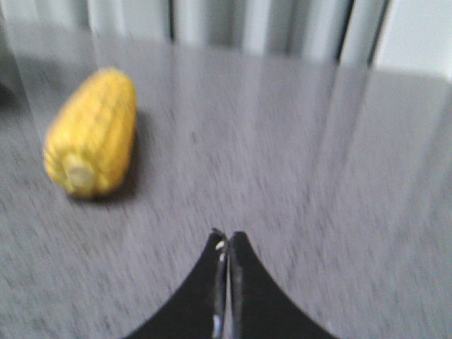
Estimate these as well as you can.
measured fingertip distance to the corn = 0.14 metres
